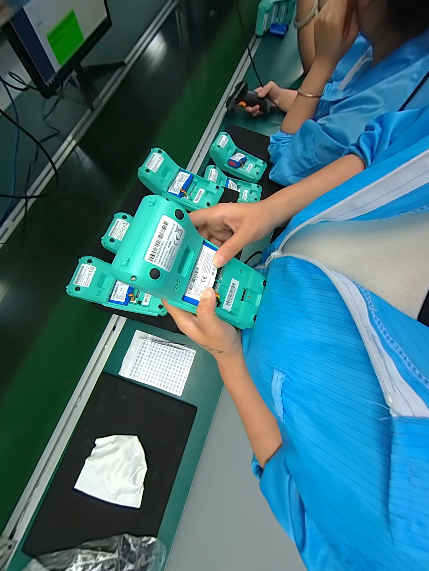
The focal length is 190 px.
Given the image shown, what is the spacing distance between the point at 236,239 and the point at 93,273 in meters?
0.28

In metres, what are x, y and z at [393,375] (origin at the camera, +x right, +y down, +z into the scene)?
(0.103, 0.052, 0.110)

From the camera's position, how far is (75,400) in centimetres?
47.5

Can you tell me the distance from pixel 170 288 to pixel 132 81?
3.568 feet

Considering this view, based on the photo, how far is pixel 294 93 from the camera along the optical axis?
64.5 cm

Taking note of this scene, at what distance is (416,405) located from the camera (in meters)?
0.10

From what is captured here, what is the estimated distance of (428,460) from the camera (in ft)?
0.31

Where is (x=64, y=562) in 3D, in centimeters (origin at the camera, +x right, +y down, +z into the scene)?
(-28.2, 52.2, 36.8)

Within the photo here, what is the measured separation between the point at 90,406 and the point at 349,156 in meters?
0.70

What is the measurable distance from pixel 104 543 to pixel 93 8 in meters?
1.44

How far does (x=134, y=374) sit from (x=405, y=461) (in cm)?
49.0

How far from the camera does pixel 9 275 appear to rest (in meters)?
0.58

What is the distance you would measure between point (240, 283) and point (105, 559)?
0.60 m

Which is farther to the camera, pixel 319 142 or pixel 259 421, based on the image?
pixel 319 142

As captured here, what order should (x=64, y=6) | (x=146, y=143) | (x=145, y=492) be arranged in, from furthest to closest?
(x=146, y=143), (x=64, y=6), (x=145, y=492)

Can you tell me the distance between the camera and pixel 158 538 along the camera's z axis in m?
0.39

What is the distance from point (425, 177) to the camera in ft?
0.36

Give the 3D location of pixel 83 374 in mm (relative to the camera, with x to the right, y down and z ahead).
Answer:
(-337, 231, 502)

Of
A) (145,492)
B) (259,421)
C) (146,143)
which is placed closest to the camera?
(259,421)

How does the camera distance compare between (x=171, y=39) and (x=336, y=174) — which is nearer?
(x=336, y=174)

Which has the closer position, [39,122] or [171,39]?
[39,122]

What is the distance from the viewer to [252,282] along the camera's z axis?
0.781ft

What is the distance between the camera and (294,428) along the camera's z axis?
0.15 metres
